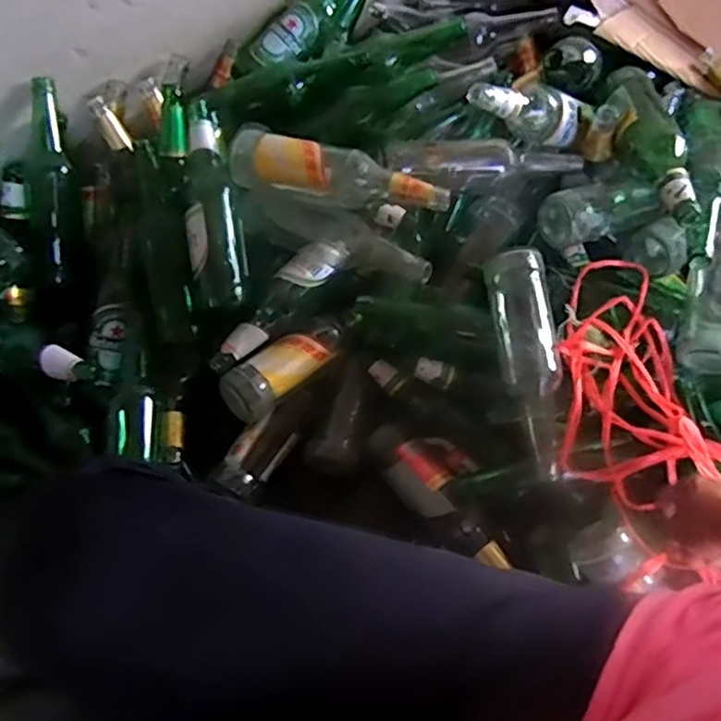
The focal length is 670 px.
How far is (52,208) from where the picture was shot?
0.869 m

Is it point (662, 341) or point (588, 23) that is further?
point (588, 23)

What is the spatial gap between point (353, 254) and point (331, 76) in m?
0.247

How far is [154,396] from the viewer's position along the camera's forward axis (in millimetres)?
809

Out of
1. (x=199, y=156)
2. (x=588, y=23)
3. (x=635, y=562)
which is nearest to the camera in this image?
(x=635, y=562)

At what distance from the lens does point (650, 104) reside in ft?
2.681

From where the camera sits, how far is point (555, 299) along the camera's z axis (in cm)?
77.6

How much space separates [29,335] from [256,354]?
287 millimetres

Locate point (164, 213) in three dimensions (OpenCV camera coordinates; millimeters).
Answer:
(-243, -183, 829)

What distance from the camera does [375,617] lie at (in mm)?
385

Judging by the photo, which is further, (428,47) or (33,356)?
(428,47)

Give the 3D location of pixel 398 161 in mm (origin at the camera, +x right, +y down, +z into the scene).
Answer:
(48, -248, 834)

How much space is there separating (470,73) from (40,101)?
1.813 ft

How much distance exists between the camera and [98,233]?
911mm

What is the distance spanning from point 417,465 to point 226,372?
260 mm

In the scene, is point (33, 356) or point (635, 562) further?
point (33, 356)

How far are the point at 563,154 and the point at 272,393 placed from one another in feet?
1.570

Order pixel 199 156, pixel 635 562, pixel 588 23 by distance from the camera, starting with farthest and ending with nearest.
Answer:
pixel 588 23
pixel 199 156
pixel 635 562

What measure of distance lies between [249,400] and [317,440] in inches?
4.33

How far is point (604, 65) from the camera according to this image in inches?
34.07

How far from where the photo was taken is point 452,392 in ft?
2.745

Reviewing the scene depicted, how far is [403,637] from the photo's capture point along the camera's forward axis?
382 mm

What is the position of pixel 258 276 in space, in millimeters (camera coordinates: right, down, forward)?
(-132, -108, 865)
